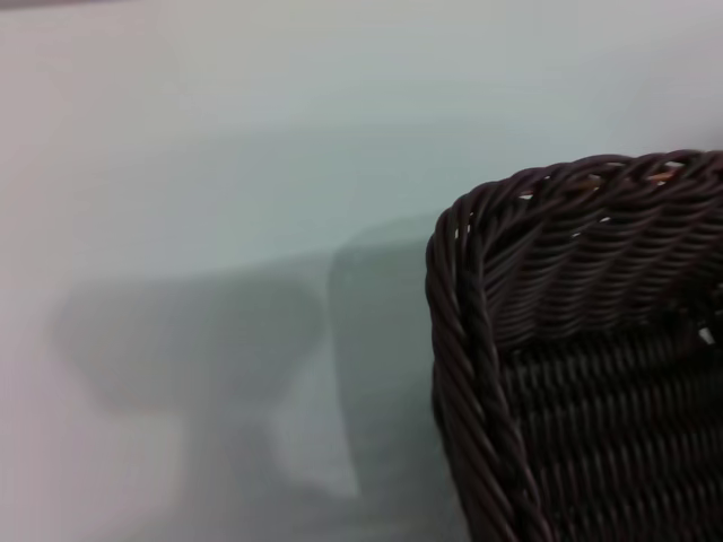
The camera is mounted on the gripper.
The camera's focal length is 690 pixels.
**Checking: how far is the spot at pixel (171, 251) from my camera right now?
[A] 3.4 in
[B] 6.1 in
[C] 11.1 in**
[C]

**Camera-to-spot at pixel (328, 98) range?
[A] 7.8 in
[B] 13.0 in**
[B]

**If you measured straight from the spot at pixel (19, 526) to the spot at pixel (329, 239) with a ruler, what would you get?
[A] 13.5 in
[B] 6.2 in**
[B]

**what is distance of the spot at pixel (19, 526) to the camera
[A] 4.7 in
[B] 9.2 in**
[B]

